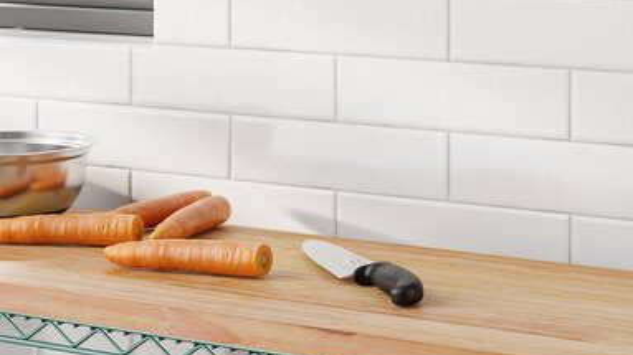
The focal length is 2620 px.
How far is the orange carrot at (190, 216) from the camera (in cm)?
367.3
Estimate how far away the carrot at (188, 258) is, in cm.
334.4
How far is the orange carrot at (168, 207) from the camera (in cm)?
376.3
